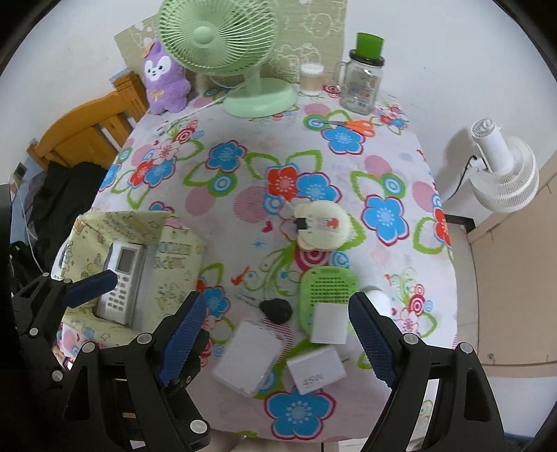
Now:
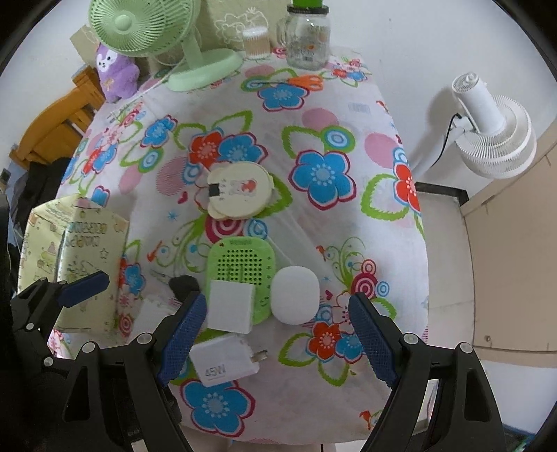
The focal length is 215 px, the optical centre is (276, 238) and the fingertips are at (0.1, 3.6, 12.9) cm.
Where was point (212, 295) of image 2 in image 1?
[316, 315]
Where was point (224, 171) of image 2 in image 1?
[308, 207]
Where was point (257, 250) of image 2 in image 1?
[344, 278]
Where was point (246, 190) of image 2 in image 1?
[331, 227]
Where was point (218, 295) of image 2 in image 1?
[320, 315]
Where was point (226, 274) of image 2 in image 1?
[319, 297]
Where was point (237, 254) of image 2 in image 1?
[328, 281]
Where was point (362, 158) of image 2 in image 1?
[411, 203]
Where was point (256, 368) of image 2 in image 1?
[344, 373]
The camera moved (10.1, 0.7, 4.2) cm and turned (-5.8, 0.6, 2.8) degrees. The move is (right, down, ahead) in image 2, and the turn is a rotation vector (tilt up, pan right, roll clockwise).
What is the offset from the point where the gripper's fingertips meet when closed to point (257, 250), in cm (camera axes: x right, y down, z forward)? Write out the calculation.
In image 1: (344, 278)
Lens distortion: small
Corrected for the turn = (344, 278) rotated by (5.8, -0.6, -2.8) degrees = (342, 252)
Disparity in x = 342 − 257 = 85 px
Pixels from centre = 342 − 276 = 66 px
Depth = (focal length × move right − pixels from centre × move ahead) ÷ disparity = (215 × 10.1 − 66 × 4.2) ÷ 85 = (2171.5 − 277.2) ÷ 85 = 1894.3 ÷ 85 = 22.3 cm
Right of the camera = (x − centre x) × depth ÷ focal length = (257 − 276) × 22.3 ÷ 215 = -2.0 cm
Down from the camera = (y − centre y) × depth ÷ focal length = (250 − 238) × 22.3 ÷ 215 = 1.2 cm
From the fingertips = (right, down, depth) − fingertips = (-2.0, 1.2, 22.3) − (0.1, 3.6, 12.9) = (-2.1, -2.4, 9.4) cm
Would the fingertips close on that exact spot? no
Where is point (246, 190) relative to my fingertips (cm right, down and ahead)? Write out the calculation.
In image 1: (331, 227)
Lens distortion: small
Corrected for the turn = (331, 227) rotated by (5.8, -0.6, -2.8) degrees = (328, 202)
Disparity in x = 328 − 246 = 82 px
Pixels from centre = 328 − 276 = 52 px
Depth = (focal length × move right − pixels from centre × move ahead) ÷ disparity = (215 × 10.1 − 52 × 4.2) ÷ 82 = (2171.5 − 218.4) ÷ 82 = 1953.1 ÷ 82 = 23.8 cm
Right of the camera = (x − centre x) × depth ÷ focal length = (246 − 276) × 23.8 ÷ 215 = -3.3 cm
Down from the camera = (y − centre y) × depth ÷ focal length = (190 − 238) × 23.8 ÷ 215 = -5.3 cm
From the fingertips = (right, down, depth) − fingertips = (-3.3, -5.3, 23.8) − (0.1, 3.6, 12.9) = (-3.4, -8.9, 10.9) cm
Would the fingertips close on that exact spot? no
